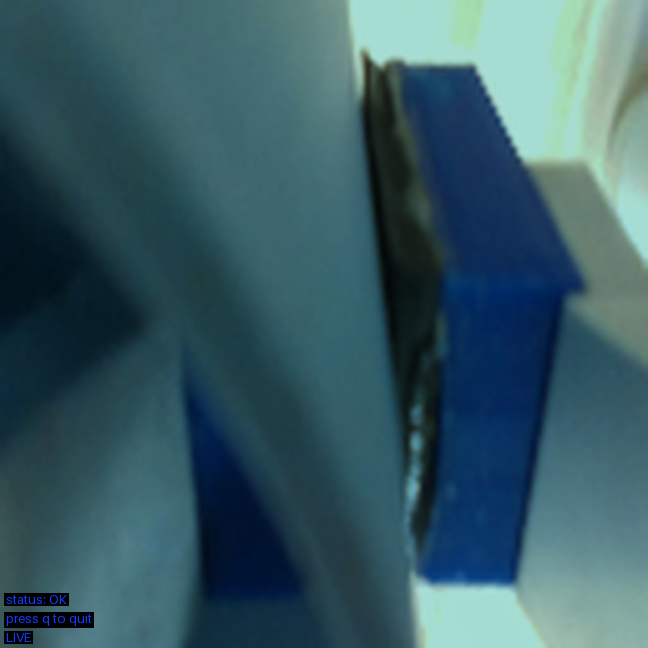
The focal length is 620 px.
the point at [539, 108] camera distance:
0.56 m
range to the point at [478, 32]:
0.53 m
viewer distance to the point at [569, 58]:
0.55 m
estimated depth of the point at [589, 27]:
0.54 m
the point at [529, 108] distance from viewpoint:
0.55 m
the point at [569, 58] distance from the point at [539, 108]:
0.04 m
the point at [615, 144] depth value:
0.57 m
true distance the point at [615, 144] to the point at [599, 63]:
0.06 m
